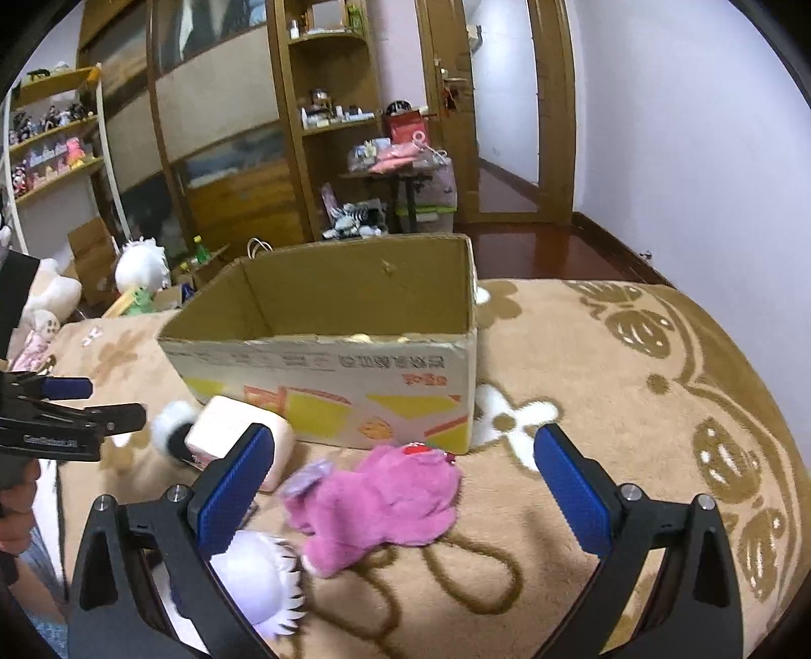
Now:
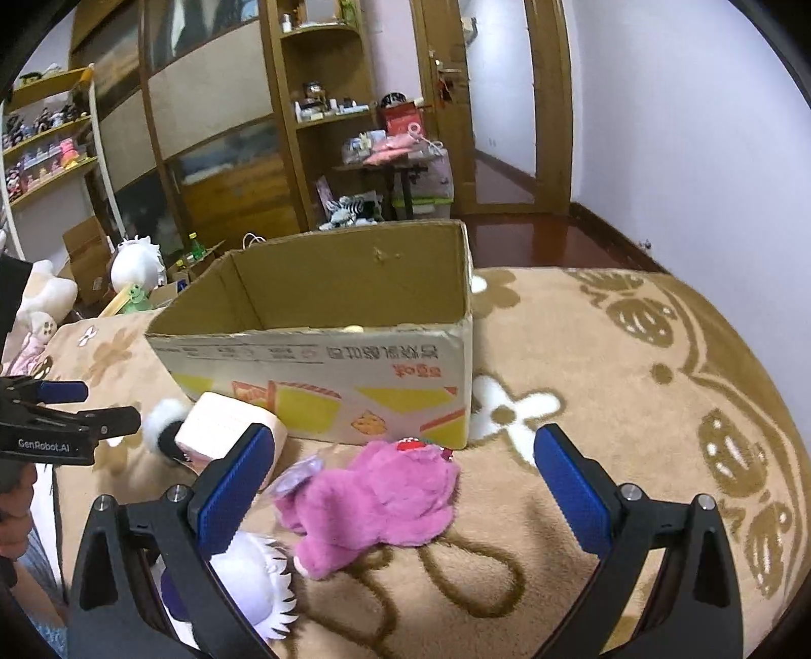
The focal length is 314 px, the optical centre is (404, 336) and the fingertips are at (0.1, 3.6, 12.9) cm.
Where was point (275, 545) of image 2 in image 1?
[284, 544]
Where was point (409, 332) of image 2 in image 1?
[418, 344]
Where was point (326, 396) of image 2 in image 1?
[336, 402]
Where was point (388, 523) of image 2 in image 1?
[393, 523]
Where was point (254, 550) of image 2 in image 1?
[264, 548]
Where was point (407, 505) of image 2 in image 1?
[413, 505]
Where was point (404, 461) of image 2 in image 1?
[411, 464]
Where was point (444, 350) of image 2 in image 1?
[450, 360]
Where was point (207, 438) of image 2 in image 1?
[216, 440]
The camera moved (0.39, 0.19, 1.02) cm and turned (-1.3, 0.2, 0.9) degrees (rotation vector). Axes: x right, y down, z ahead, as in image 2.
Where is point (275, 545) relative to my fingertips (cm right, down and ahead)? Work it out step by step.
In image 1: (284, 544)
Lens distortion: too large to triangulate
Depth by eye ≈ 15.3 cm
Right of the camera ≈ -8.1 cm
Down from the camera ≈ 13.1 cm
From the fingertips = (right, down, depth) − fingertips = (-8.1, 13.1, 15.3) − (0.1, 3.6, 12.9) = (-8.2, 9.5, 2.4) cm
Between the fingers? no
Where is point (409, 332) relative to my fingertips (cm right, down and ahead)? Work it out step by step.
In image 1: (418, 344)
Lens distortion: small
With the camera's turn undone = (418, 344) rotated by (1.3, -0.2, -0.9) degrees = (417, 337)
Disparity in x = 417 − 409 = 8 px, too small to triangulate
Depth by eye ≈ 14.3 cm
Right of the camera = (x − centre x) × depth ÷ focal length = (409 − 404) × 14.3 ÷ 314 = 0.2 cm
Down from the camera = (y − centre y) × depth ÷ focal length = (332 − 336) × 14.3 ÷ 314 = -0.2 cm
From the fingertips = (right, down, depth) − fingertips = (0.2, -0.2, 14.3) − (0.1, 3.6, 12.9) = (0.1, -3.8, 1.4) cm
Between the fingers? no
